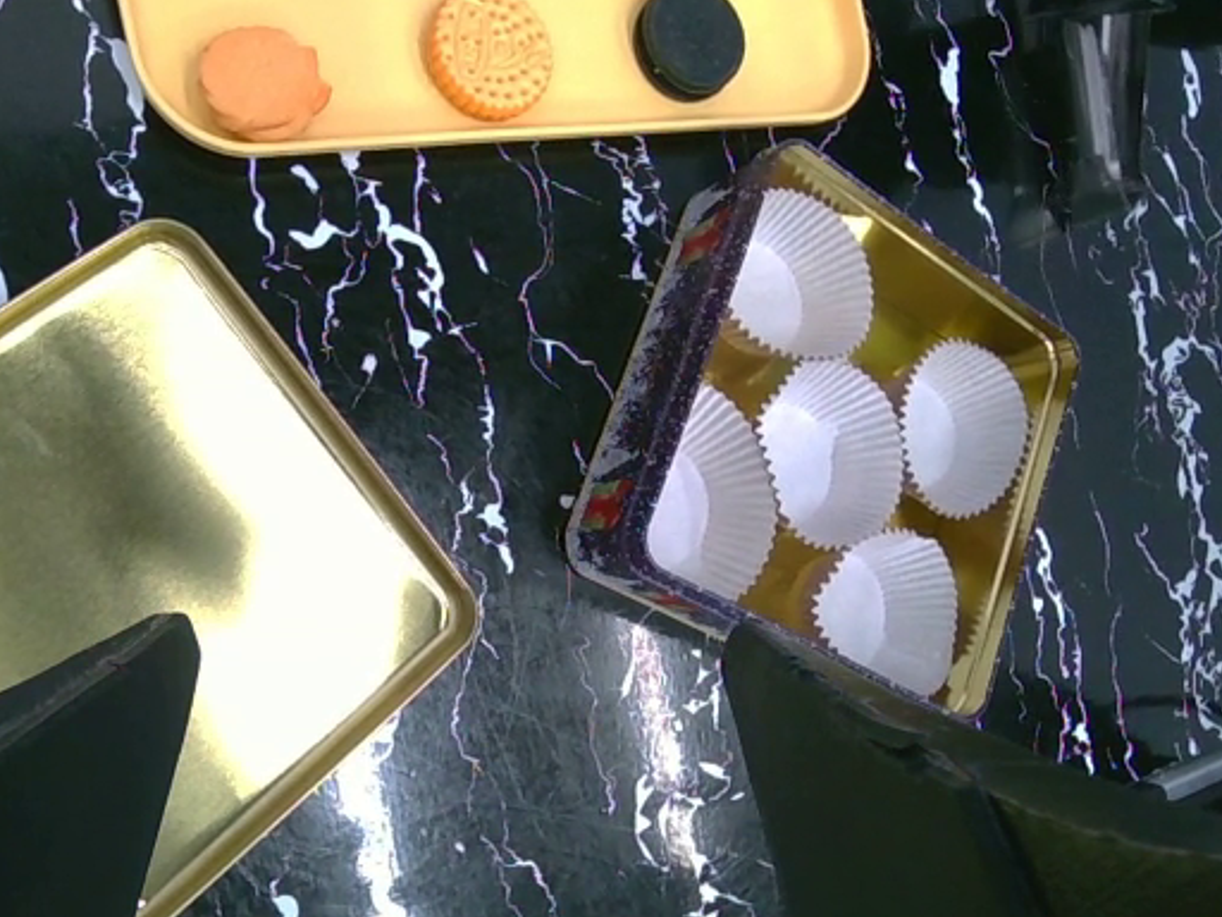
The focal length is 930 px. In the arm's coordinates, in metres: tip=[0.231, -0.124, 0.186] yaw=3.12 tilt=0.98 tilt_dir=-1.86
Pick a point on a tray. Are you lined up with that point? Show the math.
Tray: at (356, 1)
Going straight down, the gripper lands at: (277, 611)
Error right in the picture ≈ 0.021 m
Error up in the picture ≈ 0.216 m
Picture right, in the arm's axes = (cos(yaw), sin(yaw)) = (cos(3.12), sin(3.12)) = (-1.000, 0.022)
Picture up, in the arm's axes = (-sin(yaw), cos(yaw)) = (-0.022, -1.000)
Move = error right × picture right + error up × picture up = 0.021 × (-1.000, 0.022) + 0.216 × (-0.022, -1.000) = (-0.026, -0.216) m
Target = tip + move = (0.231, -0.124) + (-0.026, -0.216) = (0.205, -0.340) m
Distance to move = √((-0.026)² + (-0.216)²) = 0.218 m
Lined up (within 0.02 m)? 0.218 ≥ 0.02, so no
